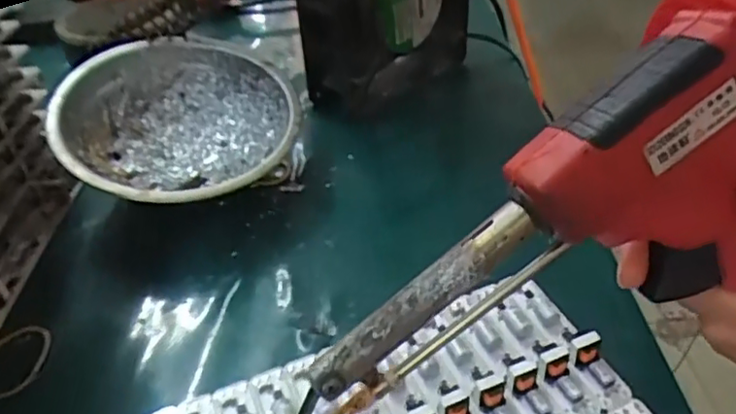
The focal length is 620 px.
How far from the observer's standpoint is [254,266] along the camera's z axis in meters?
0.313

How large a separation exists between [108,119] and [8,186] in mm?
66

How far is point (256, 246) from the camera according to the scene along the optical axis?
325 mm

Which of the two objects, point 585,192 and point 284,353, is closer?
point 585,192

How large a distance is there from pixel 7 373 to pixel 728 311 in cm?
29.0

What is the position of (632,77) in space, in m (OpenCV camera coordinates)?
(0.077, -0.038, 0.181)

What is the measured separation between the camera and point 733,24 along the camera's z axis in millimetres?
172

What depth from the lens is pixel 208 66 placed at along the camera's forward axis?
0.402 metres

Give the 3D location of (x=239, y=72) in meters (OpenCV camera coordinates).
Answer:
(-0.082, -0.086, 0.400)

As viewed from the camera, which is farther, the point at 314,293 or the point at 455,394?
the point at 314,293

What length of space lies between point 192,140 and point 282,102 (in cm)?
5.8

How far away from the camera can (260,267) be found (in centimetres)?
31.3

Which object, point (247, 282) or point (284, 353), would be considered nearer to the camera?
point (284, 353)

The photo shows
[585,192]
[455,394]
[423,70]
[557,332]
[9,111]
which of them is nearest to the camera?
[585,192]

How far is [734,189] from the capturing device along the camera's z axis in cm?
19.1

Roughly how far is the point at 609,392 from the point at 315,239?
160 mm

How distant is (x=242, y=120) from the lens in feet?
1.246

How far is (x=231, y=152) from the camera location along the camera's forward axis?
0.355m

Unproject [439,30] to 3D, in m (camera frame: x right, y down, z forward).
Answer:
(0.049, -0.120, 0.425)

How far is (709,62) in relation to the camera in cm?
17.3

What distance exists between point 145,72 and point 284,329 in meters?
0.202

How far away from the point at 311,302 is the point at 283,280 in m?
0.018

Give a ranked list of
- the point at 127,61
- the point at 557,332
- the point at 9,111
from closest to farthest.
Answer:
1. the point at 557,332
2. the point at 9,111
3. the point at 127,61
